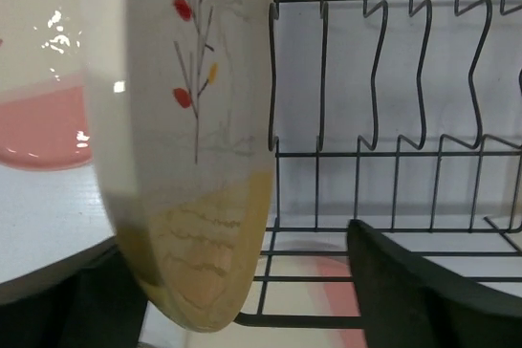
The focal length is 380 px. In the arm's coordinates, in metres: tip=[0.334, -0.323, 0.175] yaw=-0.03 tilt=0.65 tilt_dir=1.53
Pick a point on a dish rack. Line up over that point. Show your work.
Dish rack: pixel (502, 2)
Going straight down, the gripper lands at: (261, 158)
Error right in the picture ≈ 0.172 m
Error up in the picture ≈ 0.115 m
Picture right, in the arm's axes = (cos(yaw), sin(yaw)) = (cos(-0.03), sin(-0.03)) = (1.000, -0.030)
Picture up, in the arm's axes = (-sin(yaw), cos(yaw)) = (0.030, 1.000)
Move = error right × picture right + error up × picture up = 0.172 × (1.000, -0.030) + 0.115 × (0.030, 1.000) = (0.175, 0.110) m
Goal = tip + move = (0.334, -0.323) + (0.175, 0.110) = (0.509, -0.213) m
Length of the move = √(0.175² + 0.110²) = 0.207 m
Lined up to begin with (within 0.02 m)? 0.207 ≥ 0.02, so no
